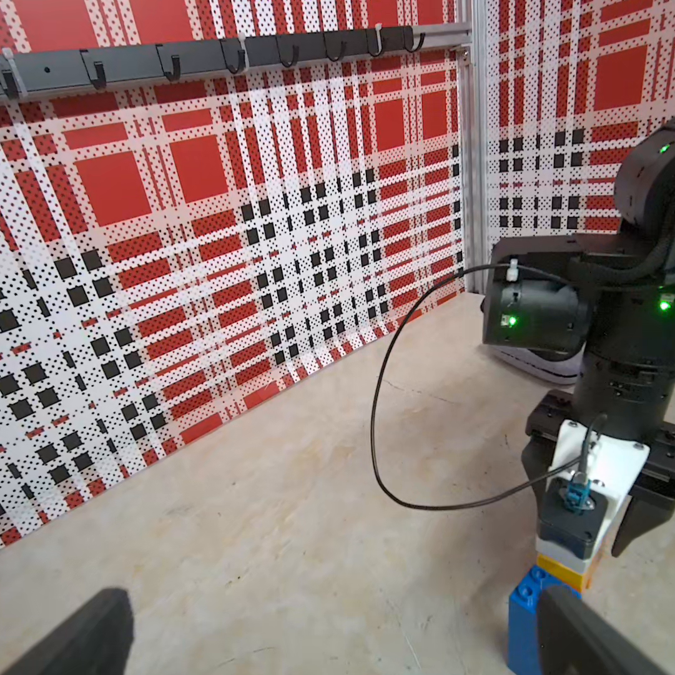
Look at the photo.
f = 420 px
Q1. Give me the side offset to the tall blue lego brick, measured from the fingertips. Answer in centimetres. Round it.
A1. right by 12

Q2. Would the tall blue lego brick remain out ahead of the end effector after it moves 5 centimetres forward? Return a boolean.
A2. True

